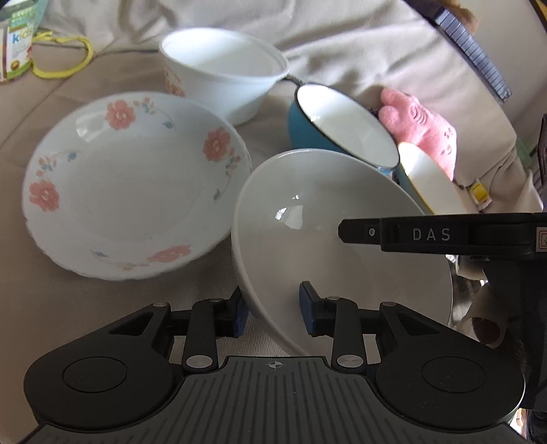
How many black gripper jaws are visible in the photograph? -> Two black gripper jaws are visible.
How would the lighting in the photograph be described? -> Soft and fairly dim.
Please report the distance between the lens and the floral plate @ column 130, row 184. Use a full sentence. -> The camera's distance to the floral plate @ column 130, row 184 comes out to 18.9 cm.
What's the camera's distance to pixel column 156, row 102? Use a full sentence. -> The estimated depth of pixel column 156, row 102 from the camera is 21.1 cm.
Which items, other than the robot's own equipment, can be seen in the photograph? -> Several bowls, a dish with a pink floral pattern, a pink soft toy and beige fabric can be seen.
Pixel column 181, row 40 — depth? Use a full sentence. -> In this image, the depth of pixel column 181, row 40 is roughly 22.4 cm.
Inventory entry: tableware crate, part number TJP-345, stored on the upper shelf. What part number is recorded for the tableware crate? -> TJP-345
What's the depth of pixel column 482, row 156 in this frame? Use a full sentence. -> Looking through the camera, pixel column 482, row 156 is about 55.7 cm away.
